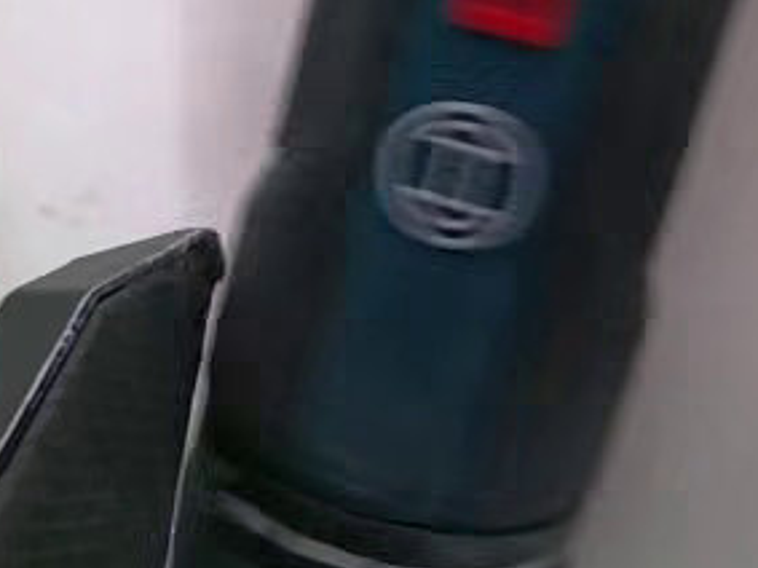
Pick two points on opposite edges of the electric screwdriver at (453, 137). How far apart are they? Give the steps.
Physical size ≈ 3.1 cm
Endpoints: (292, 85), (661, 206)
Apparent size = √((661 − 292)² + (206 − 85)²) = 388 px
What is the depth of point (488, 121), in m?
0.076
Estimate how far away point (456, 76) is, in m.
0.076
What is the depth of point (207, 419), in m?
0.091
